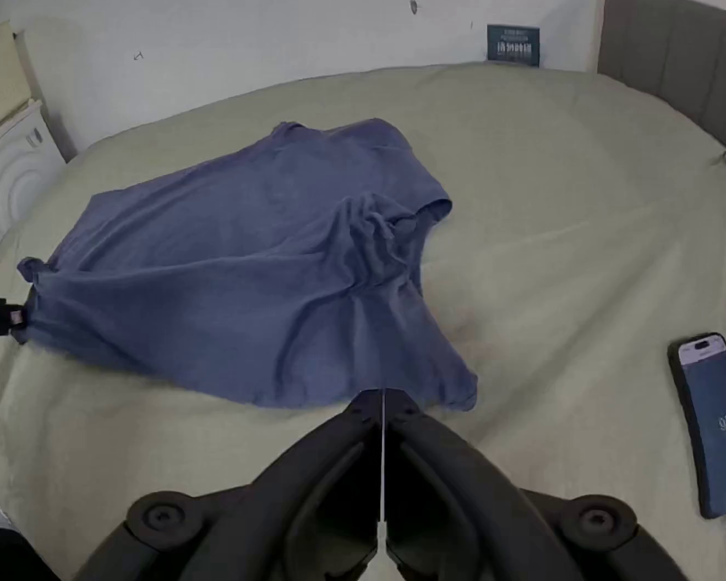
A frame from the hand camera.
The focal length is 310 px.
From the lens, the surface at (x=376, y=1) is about 62.2 centimeters away.
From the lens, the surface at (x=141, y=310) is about 22.6 centimeters away.
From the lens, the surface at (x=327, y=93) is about 63.3 centimeters away.
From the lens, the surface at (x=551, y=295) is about 21.6 centimeters away.
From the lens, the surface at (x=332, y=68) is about 79.1 centimeters away.
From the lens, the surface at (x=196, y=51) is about 72.9 centimeters away.
